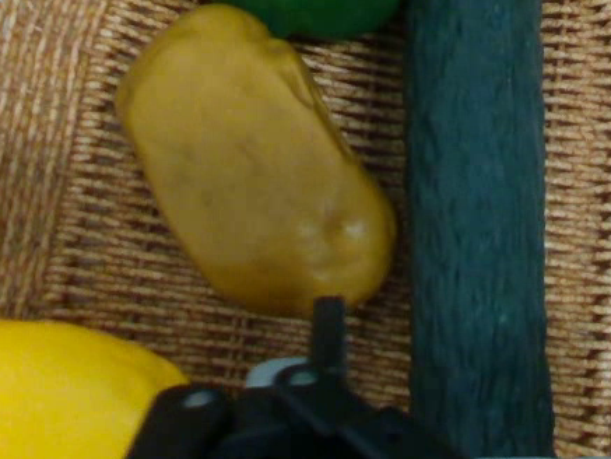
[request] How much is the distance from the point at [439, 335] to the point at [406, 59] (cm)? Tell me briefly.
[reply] I get 8.1 centimetres.
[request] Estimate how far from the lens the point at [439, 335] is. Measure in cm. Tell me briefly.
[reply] It's roughly 20.2 centimetres from the lens.
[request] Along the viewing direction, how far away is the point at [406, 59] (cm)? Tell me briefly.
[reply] Around 23.7 centimetres.
